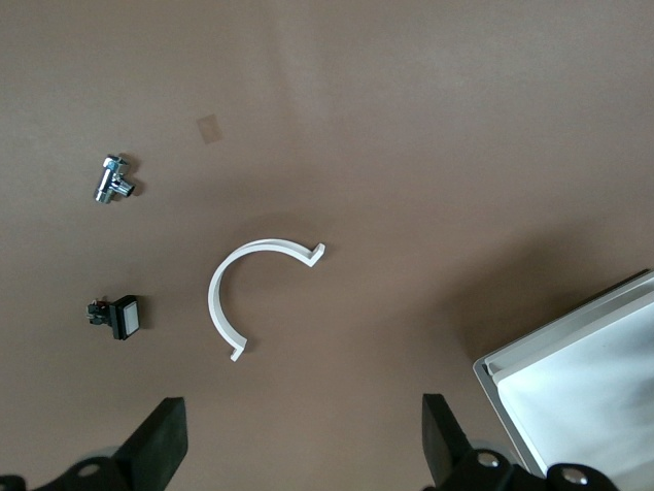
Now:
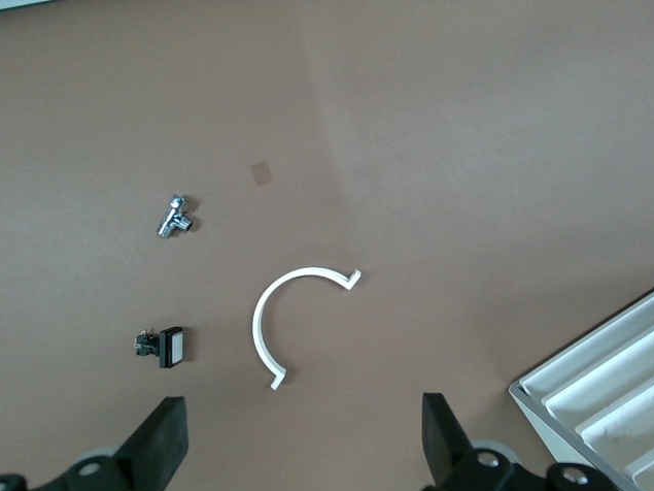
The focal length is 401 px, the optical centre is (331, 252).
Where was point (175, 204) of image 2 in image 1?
[111, 167]
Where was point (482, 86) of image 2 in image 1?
[485, 22]
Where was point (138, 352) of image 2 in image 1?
[91, 321]
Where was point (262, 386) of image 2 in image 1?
[221, 355]
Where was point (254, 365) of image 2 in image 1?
[212, 335]
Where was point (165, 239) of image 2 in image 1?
[105, 204]
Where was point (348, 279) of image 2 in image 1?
[311, 254]
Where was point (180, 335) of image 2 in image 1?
[133, 306]
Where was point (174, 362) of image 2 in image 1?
[129, 333]
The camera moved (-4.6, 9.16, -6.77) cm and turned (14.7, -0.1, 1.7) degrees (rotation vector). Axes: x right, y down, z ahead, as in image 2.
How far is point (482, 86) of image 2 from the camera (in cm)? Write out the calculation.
Match in image 1: (485, 22)
Lens distortion: small
Corrected for the turn = (485, 22) rotated by (-14.7, 0.1, -1.7) degrees = (465, 140)
Shift in y = 140 − 86 = 54 px
Pixels from centre = 140 − 252 = -112 px
Depth = (focal length × move down − pixels from centre × move ahead) / shift = (401 × 9.16 − (-112) × (-6.77)) / 54 = (3673.16 − 758.24) / 54 = 2914.92 / 54 = 54.0 cm
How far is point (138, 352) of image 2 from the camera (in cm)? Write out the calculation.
Match in image 1: (91, 321)
Lens distortion: small
Corrected for the turn = (91, 321) rotated by (-14.7, 0.1, -1.7) degrees = (75, 442)
Shift in y = 442 − 352 = 90 px
Pixels from centre = 442 − 252 = 190 px
Depth = (focal length × move down − pixels from centre × move ahead) / shift = (401 × 9.16 − 190 × (-6.77)) / 90 = (3673.16 − (-1286.3)) / 90 = 4959.46 / 90 = 55.1 cm
